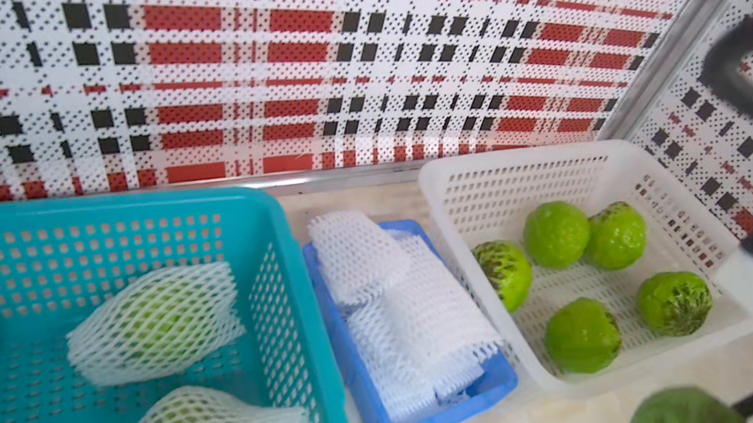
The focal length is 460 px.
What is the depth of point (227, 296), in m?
0.388
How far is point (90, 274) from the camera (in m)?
0.385
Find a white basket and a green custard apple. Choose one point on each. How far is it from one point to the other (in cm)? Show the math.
White basket: at (483, 192), depth ≈ 53.8 cm
Green custard apple: at (501, 261), depth ≈ 46.2 cm
Difference across the image ≈ 7.6 cm
Depth difference = 53.8 - 46.2 = 7.6 cm
Distance = √(difference across the image² + depth difference²) = √(7.6² + 7.6²) = 10.7 cm
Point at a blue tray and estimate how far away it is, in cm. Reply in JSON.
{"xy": [497, 381], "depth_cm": 41.9}
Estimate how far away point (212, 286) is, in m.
0.381
